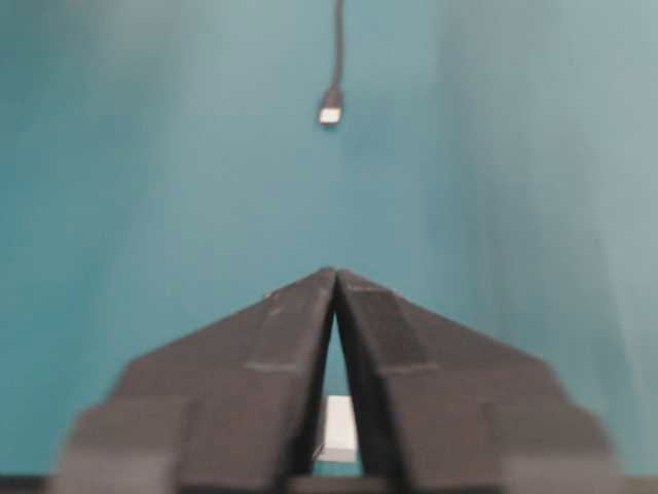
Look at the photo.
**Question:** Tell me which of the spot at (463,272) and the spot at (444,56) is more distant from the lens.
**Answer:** spot at (444,56)

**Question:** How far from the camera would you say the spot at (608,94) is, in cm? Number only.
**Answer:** 46.5

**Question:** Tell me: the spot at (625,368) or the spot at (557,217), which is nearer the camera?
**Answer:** spot at (625,368)

